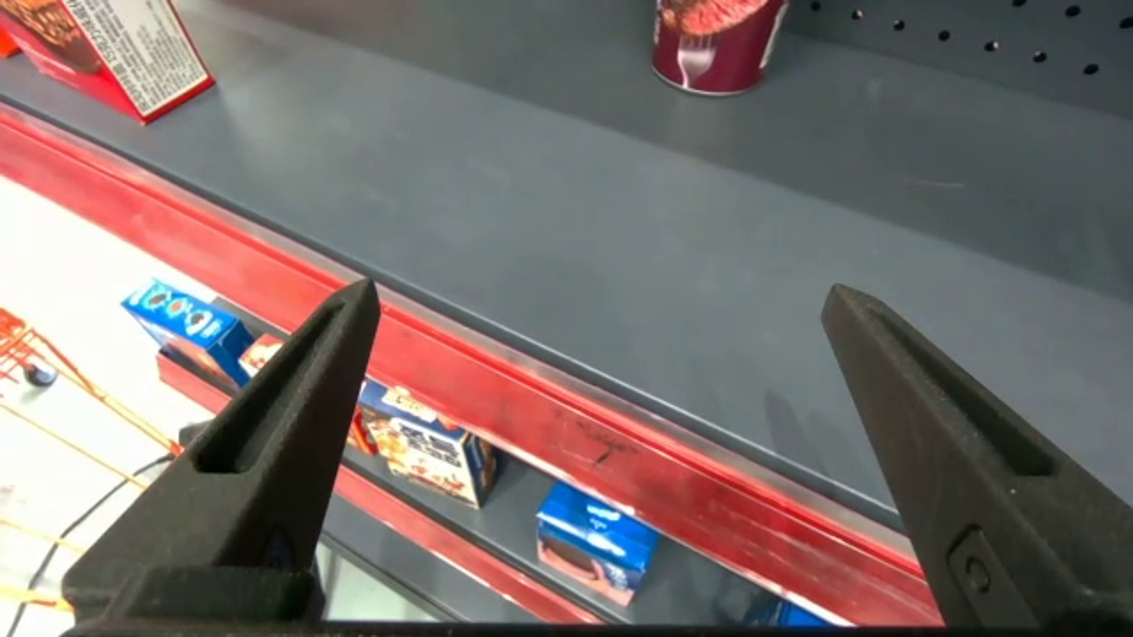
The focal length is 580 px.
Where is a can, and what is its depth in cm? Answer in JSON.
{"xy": [719, 41], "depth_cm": 32.4}
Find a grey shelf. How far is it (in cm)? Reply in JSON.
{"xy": [585, 230], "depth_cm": 28.8}
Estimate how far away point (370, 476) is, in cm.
59.8
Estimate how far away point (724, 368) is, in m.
0.25
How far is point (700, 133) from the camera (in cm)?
33.4
